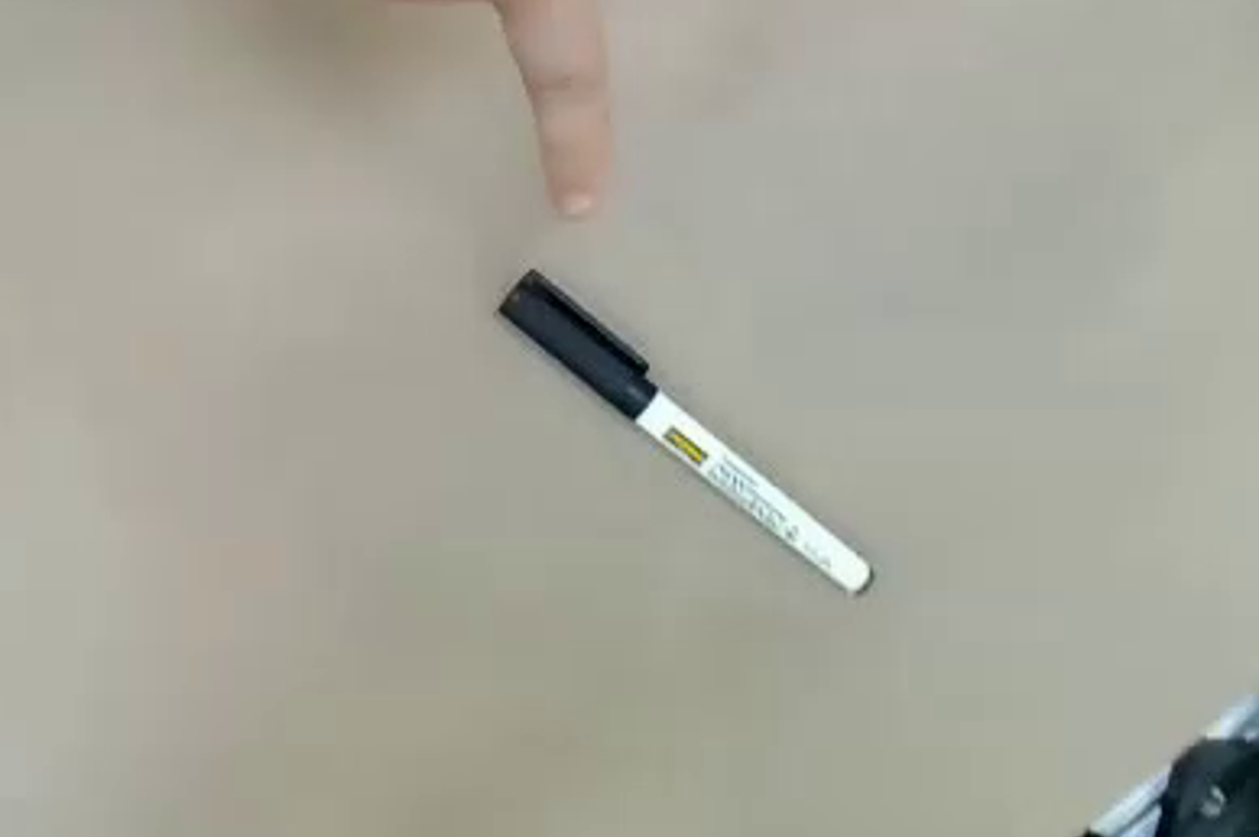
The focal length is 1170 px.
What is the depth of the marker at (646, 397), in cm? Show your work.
Physical size ≈ 13.7 cm
Endpoints: (512, 288), (869, 579)
Size in pixels = √((869 - 512)² + (579 - 288)²) = 461 px
Depth = focal length · physical size / size in pixels = 1170 · 13.7 / 461 = 34.8 cm
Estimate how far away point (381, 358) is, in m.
0.318
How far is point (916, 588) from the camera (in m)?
0.371
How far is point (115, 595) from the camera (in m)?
0.312
